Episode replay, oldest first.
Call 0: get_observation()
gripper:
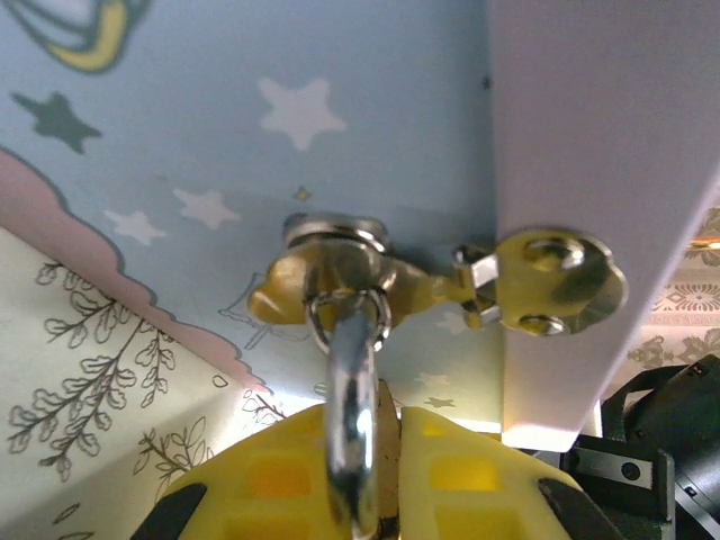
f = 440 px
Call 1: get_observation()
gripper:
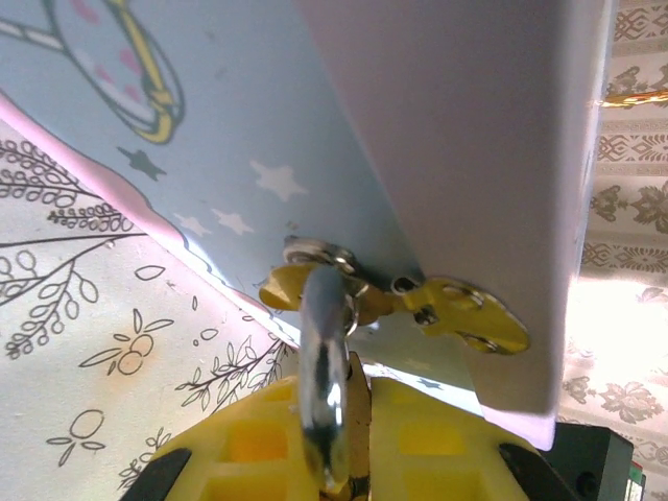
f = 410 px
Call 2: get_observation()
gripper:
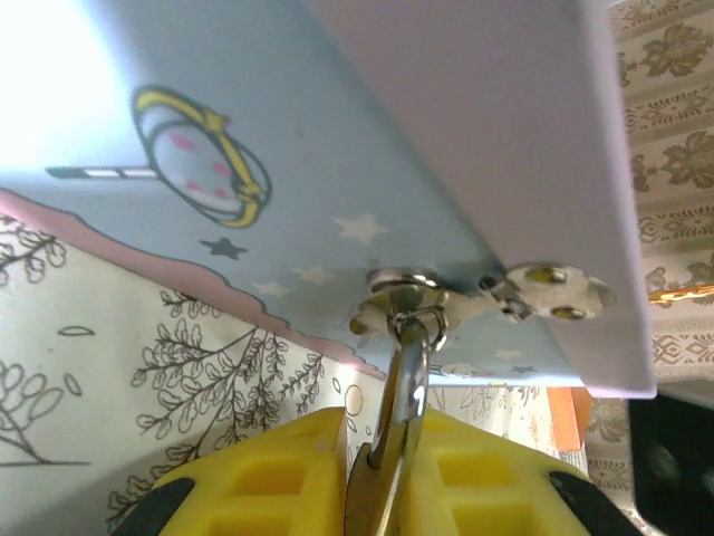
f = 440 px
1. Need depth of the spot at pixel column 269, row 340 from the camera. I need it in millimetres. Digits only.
101
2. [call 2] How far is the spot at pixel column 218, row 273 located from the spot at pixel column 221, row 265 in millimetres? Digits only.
3
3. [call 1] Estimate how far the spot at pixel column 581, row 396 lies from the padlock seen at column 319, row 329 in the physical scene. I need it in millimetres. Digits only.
685
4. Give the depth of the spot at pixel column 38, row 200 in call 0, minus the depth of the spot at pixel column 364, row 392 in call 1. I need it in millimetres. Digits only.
-31
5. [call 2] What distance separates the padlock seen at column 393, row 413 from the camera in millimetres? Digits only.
67
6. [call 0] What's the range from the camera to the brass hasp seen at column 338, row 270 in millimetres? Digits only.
52
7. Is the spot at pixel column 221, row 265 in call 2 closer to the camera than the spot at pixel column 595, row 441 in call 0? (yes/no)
Yes.
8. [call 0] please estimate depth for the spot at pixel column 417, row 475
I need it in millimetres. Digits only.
65
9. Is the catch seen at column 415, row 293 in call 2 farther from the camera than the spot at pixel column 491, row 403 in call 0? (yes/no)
No.
